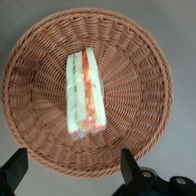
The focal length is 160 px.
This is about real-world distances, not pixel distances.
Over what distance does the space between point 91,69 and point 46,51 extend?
105 mm

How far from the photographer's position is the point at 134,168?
0.114m

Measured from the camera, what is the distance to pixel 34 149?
10.95 inches

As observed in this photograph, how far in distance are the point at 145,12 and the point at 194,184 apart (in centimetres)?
30.2

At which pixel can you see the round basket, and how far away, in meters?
(37,61), 0.287 meters

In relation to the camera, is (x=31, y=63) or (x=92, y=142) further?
(x=92, y=142)

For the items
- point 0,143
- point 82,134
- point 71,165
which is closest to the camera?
point 82,134

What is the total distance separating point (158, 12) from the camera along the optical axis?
310 mm

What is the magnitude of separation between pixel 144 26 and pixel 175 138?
0.242 m

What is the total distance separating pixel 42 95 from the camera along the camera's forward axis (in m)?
0.302

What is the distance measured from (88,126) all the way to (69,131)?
0.023 meters

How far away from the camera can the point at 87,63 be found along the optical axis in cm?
24.9

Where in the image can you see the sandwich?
[85, 92]

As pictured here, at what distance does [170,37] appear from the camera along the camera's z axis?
0.318 meters

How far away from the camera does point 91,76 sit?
23.4 cm

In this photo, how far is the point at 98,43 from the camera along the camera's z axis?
295 millimetres

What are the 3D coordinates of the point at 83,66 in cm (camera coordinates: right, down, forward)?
(-2.4, -5.1, 25.0)

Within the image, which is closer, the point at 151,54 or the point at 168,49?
the point at 151,54

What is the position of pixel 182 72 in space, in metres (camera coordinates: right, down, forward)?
(0.169, -0.052, 0.330)
